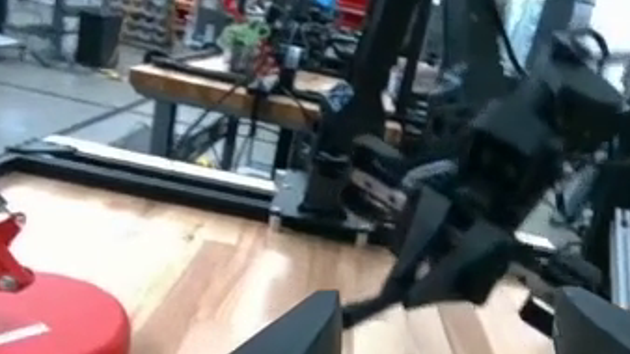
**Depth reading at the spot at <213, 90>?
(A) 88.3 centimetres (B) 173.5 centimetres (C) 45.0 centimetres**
(B)

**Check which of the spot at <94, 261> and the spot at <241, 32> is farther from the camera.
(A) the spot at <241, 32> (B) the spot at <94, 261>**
(A)

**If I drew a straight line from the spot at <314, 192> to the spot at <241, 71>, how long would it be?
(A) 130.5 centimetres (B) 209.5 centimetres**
(A)

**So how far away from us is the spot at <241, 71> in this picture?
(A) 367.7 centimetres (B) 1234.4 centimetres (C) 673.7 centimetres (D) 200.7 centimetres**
(D)

